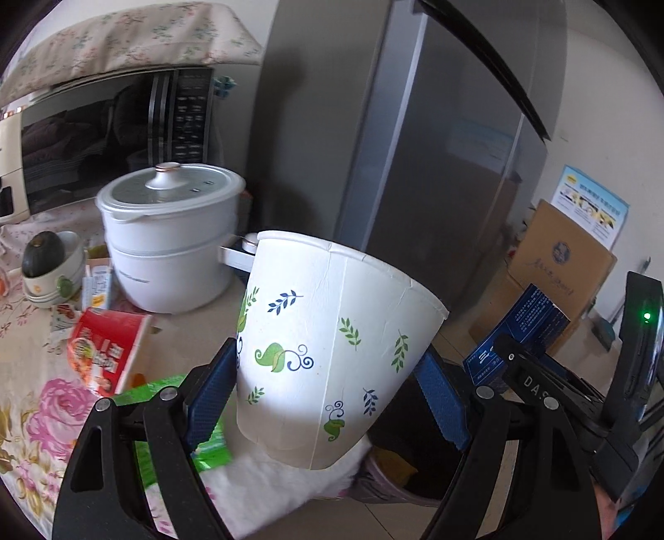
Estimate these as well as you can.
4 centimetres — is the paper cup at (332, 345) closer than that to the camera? no
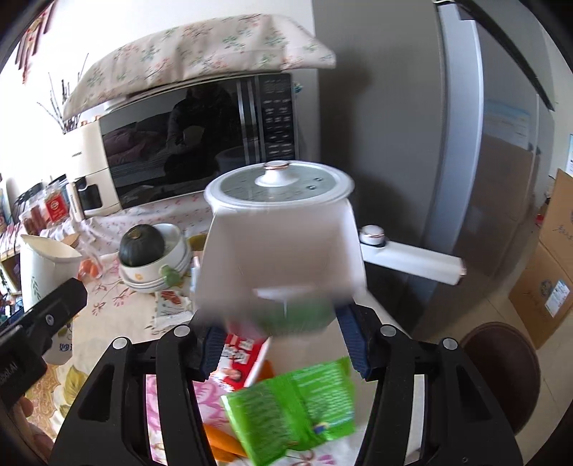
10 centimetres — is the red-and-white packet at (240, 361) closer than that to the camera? no
